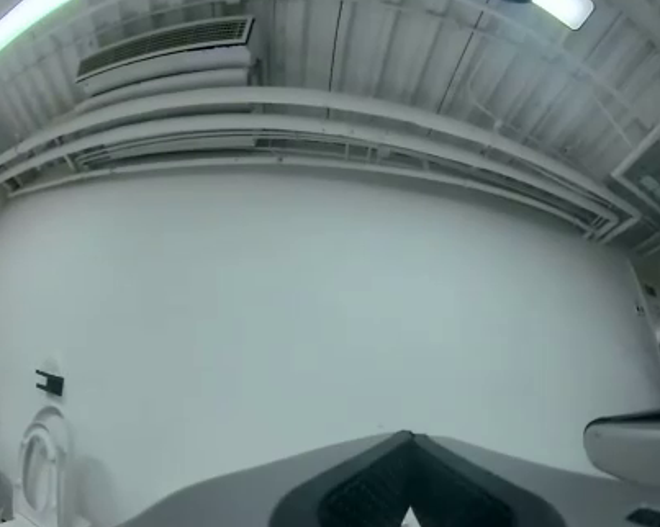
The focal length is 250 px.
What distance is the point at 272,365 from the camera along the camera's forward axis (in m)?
1.001

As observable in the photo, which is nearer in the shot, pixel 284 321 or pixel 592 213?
pixel 284 321

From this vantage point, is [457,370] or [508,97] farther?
[508,97]

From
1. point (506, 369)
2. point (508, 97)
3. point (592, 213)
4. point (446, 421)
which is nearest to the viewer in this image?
point (446, 421)

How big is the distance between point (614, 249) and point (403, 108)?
103.81 inches

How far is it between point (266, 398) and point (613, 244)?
11.195ft

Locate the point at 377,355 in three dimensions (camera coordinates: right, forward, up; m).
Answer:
(0.196, 1.017, -0.403)

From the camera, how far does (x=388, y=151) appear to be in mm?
1522

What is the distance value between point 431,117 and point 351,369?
1.352 metres

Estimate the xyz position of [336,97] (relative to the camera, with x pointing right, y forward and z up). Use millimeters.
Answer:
(-8, 1238, 863)

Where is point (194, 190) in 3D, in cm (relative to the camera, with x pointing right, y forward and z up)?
(-84.5, 155.1, 46.1)

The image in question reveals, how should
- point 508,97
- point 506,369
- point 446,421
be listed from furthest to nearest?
point 508,97 → point 506,369 → point 446,421

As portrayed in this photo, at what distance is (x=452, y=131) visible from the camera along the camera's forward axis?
1.238 m

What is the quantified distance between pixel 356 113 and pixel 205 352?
63.64 inches

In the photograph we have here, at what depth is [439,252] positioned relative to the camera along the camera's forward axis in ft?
4.378

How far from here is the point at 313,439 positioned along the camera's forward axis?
83.6cm

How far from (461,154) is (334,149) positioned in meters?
0.794

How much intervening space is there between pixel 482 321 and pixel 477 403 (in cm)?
44.0

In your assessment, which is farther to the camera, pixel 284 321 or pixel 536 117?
pixel 536 117

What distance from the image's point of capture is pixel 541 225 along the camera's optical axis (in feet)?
5.121

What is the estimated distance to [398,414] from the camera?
87.3cm

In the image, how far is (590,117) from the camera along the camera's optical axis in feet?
3.512

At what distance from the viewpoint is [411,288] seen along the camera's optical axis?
1202 mm
